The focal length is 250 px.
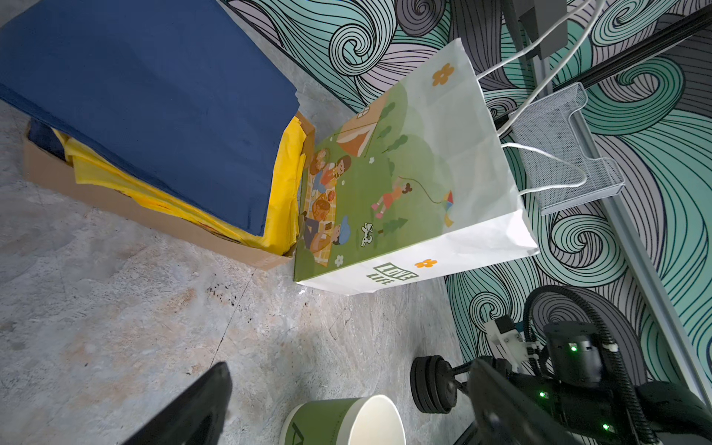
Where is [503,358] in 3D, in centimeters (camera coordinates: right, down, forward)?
(23.8, 18.9, 38.8)

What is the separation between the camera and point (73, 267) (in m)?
0.191

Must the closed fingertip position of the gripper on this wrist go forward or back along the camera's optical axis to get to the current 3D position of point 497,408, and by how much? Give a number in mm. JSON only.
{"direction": "back", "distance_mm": 17}

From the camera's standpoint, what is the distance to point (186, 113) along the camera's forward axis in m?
0.240

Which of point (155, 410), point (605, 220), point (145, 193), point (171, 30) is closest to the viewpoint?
point (145, 193)

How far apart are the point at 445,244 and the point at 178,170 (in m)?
0.251

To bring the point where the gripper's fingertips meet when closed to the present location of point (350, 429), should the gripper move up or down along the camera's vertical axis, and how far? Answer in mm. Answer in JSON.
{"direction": "down", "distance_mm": 104}

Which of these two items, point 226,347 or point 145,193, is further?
point 226,347

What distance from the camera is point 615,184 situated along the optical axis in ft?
1.754

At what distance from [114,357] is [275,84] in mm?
312

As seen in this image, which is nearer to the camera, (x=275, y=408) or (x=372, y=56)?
(x=275, y=408)

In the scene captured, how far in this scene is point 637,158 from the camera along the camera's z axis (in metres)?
0.585

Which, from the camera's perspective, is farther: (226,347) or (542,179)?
(542,179)

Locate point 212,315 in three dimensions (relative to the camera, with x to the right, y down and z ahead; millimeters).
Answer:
(-140, 82, 252)

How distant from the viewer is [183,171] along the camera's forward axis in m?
0.222

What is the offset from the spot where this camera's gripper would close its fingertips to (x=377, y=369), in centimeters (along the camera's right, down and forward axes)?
(4.5, 16.6, 31.8)

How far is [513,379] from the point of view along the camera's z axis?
362mm

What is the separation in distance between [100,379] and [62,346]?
0.034 m

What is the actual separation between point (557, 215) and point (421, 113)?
2.020 ft

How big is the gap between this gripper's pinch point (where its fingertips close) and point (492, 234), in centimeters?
18.0

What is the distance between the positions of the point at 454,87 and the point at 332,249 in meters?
0.213

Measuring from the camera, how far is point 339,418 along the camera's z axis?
0.223 metres

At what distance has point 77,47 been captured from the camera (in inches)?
6.91

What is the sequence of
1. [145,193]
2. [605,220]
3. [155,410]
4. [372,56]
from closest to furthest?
[145,193], [155,410], [372,56], [605,220]

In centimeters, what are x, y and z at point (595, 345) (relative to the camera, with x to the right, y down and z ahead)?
(29.4, 13.0, 29.8)

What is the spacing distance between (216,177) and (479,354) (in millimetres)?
795

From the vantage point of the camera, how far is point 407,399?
446mm
